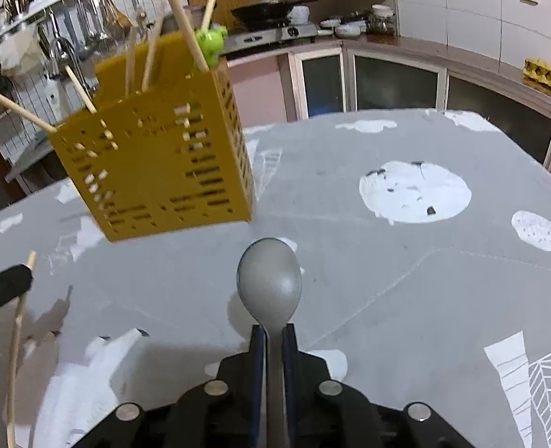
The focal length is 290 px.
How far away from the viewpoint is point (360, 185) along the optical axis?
0.843 feet

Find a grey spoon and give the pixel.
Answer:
(269, 279)

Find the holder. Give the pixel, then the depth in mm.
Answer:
(162, 169), 214 mm

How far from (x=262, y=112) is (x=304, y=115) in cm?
20.8

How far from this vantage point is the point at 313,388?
7.2 centimetres

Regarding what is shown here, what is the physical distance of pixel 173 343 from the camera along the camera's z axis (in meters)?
0.166

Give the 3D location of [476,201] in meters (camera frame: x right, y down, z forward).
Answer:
(0.187, -0.026, 0.223)

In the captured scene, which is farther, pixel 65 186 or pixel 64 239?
pixel 65 186

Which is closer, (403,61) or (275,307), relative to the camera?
(275,307)

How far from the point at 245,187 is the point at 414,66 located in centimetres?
111.9

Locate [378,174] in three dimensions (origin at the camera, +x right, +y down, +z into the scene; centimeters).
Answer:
(9.9, -5.0, 26.6)

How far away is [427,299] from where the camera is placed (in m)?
0.162

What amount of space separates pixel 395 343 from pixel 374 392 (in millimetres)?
32

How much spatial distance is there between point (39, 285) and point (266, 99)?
1.194m

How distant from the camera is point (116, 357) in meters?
0.161

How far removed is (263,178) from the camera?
0.284m

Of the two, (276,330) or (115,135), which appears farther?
(115,135)

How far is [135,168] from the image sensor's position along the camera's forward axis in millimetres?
211

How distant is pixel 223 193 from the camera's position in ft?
0.763
